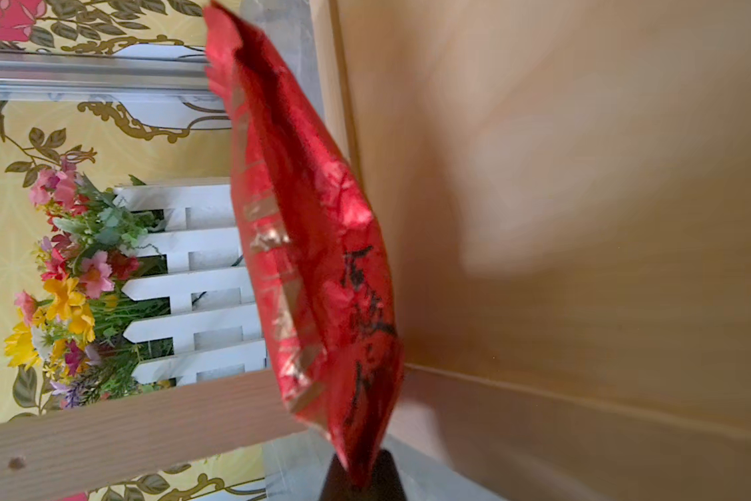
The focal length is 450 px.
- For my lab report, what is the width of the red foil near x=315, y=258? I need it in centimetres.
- Best guess: 2.9 centimetres.
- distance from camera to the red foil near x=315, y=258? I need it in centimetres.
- It's about 9.4 centimetres away.
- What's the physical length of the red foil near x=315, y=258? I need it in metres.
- I'd say 0.090 metres.
